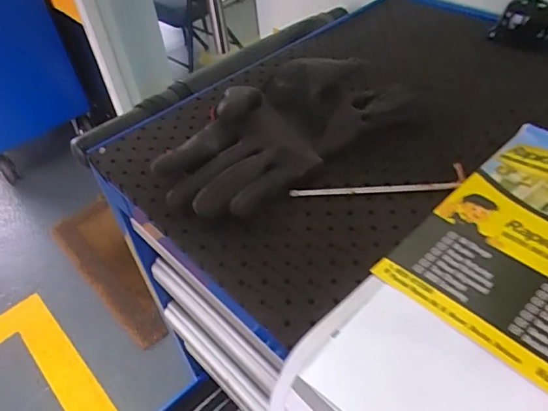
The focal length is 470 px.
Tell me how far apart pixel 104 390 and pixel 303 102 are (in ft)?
3.96

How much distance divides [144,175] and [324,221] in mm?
155

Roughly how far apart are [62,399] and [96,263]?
42.2 cm

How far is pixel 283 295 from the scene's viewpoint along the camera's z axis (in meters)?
0.30

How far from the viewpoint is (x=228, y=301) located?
33.2 cm

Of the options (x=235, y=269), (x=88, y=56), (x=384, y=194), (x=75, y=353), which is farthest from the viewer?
(x=88, y=56)

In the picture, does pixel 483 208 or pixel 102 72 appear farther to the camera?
pixel 102 72

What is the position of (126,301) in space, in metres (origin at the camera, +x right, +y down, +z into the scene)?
(-0.453, 0.295, 1.436)

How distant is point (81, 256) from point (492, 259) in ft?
4.96

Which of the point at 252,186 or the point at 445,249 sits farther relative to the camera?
the point at 252,186

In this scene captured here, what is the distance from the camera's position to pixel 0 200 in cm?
191.2

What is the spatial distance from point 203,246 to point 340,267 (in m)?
0.10

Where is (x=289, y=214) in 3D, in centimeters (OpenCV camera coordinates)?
(1.2, 0.7, 35.1)

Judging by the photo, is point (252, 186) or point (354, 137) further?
point (354, 137)

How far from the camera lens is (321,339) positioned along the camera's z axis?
0.27 m

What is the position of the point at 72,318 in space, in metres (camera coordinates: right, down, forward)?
(-0.638, 0.356, 1.473)

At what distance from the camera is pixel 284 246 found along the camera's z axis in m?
0.33

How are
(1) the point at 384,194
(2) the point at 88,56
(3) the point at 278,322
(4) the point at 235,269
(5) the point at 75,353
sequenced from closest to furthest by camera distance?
(3) the point at 278,322 < (4) the point at 235,269 < (1) the point at 384,194 < (5) the point at 75,353 < (2) the point at 88,56

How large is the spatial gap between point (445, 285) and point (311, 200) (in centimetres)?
11.7

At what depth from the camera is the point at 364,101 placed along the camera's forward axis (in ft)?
1.31

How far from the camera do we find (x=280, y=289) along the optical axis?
0.31 meters

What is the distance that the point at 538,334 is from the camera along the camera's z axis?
10.44 inches

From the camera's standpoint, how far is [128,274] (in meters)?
1.45
